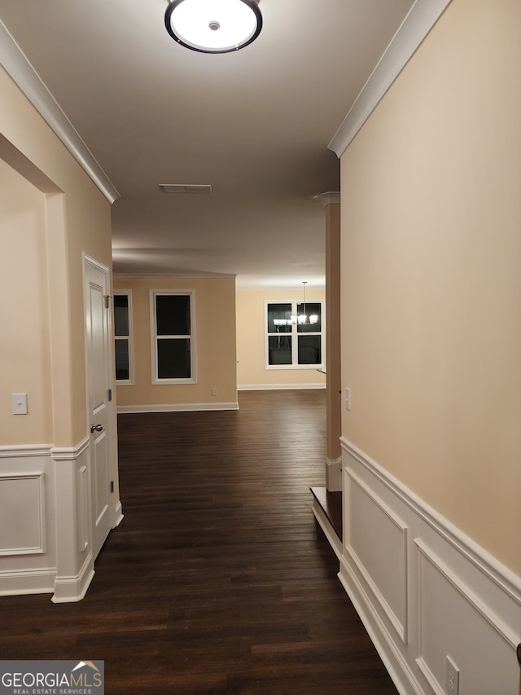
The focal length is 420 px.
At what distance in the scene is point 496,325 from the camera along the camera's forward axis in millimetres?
1130

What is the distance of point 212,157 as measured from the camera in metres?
2.66

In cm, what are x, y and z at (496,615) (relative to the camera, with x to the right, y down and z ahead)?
(65, 74, 117)

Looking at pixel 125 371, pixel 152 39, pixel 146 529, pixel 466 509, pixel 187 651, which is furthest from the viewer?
pixel 125 371

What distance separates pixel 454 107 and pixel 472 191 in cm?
30

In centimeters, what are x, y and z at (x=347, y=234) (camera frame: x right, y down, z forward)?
(50, -65, 242)

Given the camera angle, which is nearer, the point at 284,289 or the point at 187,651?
the point at 187,651

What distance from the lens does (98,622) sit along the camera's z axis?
223 centimetres

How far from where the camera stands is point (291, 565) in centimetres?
276

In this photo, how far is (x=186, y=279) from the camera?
26.7 ft

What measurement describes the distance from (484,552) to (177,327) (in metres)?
7.46

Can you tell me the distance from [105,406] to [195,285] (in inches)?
206

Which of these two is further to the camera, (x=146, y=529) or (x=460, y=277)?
(x=146, y=529)

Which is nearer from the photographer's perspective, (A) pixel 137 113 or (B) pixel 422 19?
(B) pixel 422 19

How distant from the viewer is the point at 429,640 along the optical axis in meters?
1.55

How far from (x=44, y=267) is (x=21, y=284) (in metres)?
0.17

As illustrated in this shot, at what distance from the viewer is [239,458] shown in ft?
17.0

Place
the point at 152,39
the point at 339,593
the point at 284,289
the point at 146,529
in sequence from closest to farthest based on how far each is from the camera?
the point at 152,39
the point at 339,593
the point at 146,529
the point at 284,289

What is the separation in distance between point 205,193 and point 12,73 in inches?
68.3

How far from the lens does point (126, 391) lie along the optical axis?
8.05 meters

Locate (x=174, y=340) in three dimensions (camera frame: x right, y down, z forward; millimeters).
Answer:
(-1678, -143, 8227)

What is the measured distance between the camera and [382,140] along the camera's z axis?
1.89m

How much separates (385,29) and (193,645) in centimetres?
278
